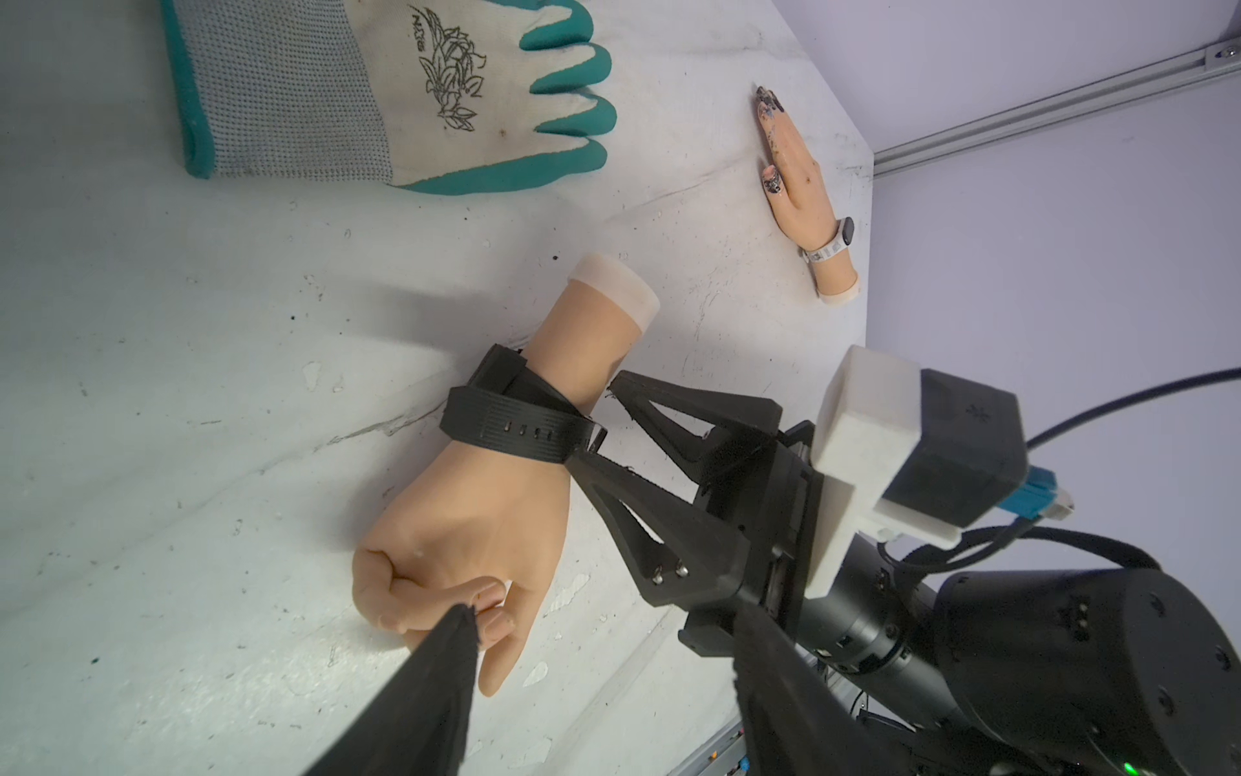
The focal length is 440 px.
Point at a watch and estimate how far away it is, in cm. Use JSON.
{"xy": [842, 240], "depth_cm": 49.6}
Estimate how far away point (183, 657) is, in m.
0.162
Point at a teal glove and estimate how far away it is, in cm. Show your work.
Location: (424, 95)
Endpoints: (178, 97), (598, 97)
Size in pixels = 598 - 178 = 420 px
True size ~ 19.4 cm
Depth = focal length * true size / size in pixels = 440 * 19.4 / 420 = 20.3 cm
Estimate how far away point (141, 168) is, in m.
0.153
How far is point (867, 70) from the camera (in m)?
0.594
